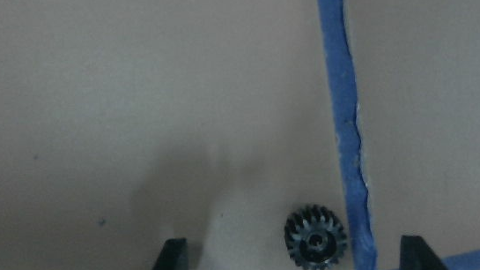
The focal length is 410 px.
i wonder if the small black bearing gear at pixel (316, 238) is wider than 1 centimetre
yes
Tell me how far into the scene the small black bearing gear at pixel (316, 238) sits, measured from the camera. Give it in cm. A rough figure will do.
15 centimetres
